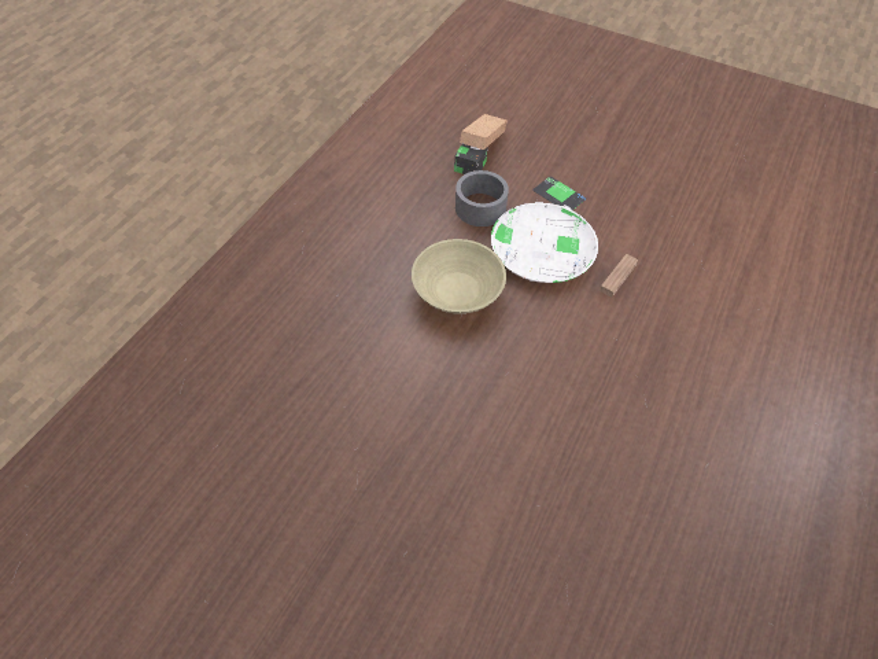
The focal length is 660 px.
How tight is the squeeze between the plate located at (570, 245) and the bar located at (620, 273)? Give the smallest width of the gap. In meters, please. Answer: 0.03 metres
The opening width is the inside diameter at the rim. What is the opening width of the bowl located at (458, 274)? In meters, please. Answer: 0.14 metres
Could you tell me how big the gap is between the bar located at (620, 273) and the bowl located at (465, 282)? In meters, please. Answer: 0.16 metres
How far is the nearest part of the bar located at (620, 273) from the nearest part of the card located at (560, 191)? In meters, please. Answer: 0.14 metres
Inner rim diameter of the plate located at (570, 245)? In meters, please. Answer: 0.18 metres
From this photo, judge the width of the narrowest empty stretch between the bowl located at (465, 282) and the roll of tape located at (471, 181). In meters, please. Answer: 0.07 metres
